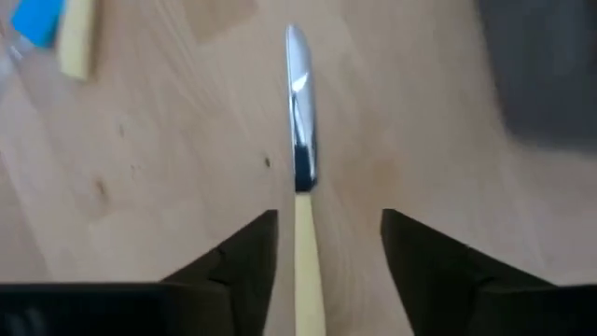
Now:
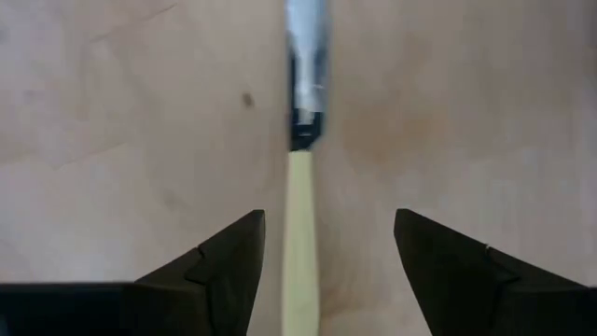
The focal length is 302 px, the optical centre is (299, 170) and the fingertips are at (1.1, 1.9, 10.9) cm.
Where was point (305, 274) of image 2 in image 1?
[313, 294]
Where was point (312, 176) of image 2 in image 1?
[312, 213]
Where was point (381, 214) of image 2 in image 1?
[368, 243]
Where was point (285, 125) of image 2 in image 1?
[292, 177]
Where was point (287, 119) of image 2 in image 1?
[293, 173]
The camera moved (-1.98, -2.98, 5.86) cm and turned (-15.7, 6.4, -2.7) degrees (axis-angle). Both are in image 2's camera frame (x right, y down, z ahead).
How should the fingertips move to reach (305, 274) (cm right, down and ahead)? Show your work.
In image 1: (313, 294)
Lens distortion: small
With the camera's turn undone = (313, 294) rotated by (15.7, -6.4, 2.7) degrees = (276, 205)
Shift in y = 205 - 274 = -69 px
Pixels from centre = 205 - 170 = 35 px
Depth = (focal length × move down - pixels from centre × move ahead) / shift = (302 × (-2.98) - 35 × 5.86) / (-69) = (-899.96 - 205.1) / (-69) = -1105.06 / (-69) = 16.0 cm
Right of the camera = (x - centre x) × depth / focal length = (305 - 299) × 16.0 / 302 = 0.3 cm
Down from the camera = (y - centre y) × depth / focal length = (274 - 170) × 16.0 / 302 = 5.5 cm
Offset = (right, down, depth) - fingertips = (0.3, 5.5, 16.0) - (1.1, 1.9, 10.9) = (-0.8, 3.6, 5.1) cm
If I closed now, would that point be between the fingertips? no
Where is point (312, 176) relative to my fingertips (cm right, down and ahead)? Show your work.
In image 1: (312, 213)
Lens distortion: small
With the camera's turn undone = (312, 213) rotated by (15.7, -6.4, 2.7) degrees = (278, 129)
Shift in y = 129 - 176 = -47 px
Pixels from centre = 129 - 170 = -41 px
Depth = (focal length × move down - pixels from centre × move ahead) / shift = (302 × (-2.98) - (-41) × 5.86) / (-47) = (-899.96 - (-240.26)) / (-47) = -659.7 / (-47) = 14.0 cm
Right of the camera = (x - centre x) × depth / focal length = (312 - 299) × 14.0 / 302 = 0.6 cm
Down from the camera = (y - centre y) × depth / focal length = (176 - 170) × 14.0 / 302 = 0.3 cm
Offset = (right, down, depth) - fingertips = (0.6, 0.3, 14.0) - (1.1, 1.9, 10.9) = (-0.5, -1.6, 3.1) cm
If I closed now, would that point be between the fingertips? no
